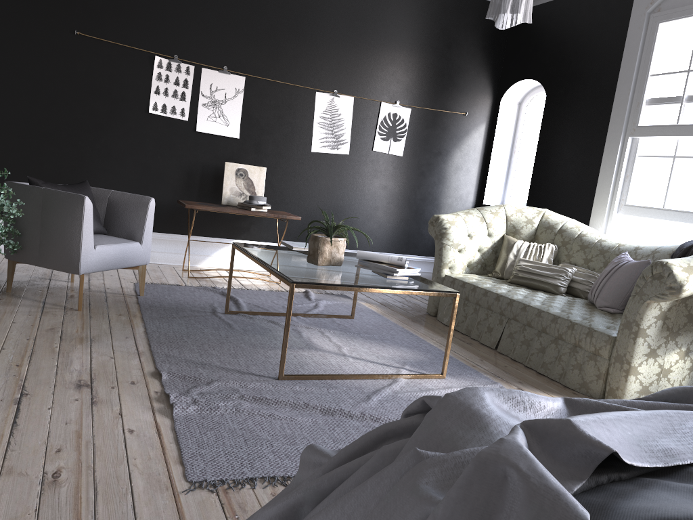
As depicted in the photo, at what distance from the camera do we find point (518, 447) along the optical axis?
3.04ft

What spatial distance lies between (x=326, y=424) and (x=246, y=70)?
4.64m

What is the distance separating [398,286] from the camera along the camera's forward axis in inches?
140

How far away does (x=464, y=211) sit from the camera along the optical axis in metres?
5.80

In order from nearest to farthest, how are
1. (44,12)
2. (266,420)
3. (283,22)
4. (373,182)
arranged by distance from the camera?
(266,420)
(44,12)
(283,22)
(373,182)

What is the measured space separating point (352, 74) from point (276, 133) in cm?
113

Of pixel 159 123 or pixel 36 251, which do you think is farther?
pixel 159 123

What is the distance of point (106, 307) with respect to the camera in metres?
4.35

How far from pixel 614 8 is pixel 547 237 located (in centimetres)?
249

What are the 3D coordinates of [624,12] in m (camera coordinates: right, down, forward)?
(2.72, -2.54, 5.88)

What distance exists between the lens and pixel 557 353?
413 cm

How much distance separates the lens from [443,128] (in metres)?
7.42

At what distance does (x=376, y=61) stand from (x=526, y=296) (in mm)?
3585

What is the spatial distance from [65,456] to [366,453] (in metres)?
1.43

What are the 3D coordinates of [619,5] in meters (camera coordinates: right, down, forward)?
(2.70, -2.64, 5.94)

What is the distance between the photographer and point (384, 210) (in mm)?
7311

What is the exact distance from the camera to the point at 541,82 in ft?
22.6

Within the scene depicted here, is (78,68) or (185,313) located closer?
(185,313)

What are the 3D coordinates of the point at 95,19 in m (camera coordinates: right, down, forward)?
(-2.40, -2.40, 5.72)

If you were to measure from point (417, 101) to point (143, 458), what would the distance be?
19.3 feet

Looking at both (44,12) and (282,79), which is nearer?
(44,12)

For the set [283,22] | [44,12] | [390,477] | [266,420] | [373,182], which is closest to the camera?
[390,477]

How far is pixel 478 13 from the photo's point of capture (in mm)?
7296
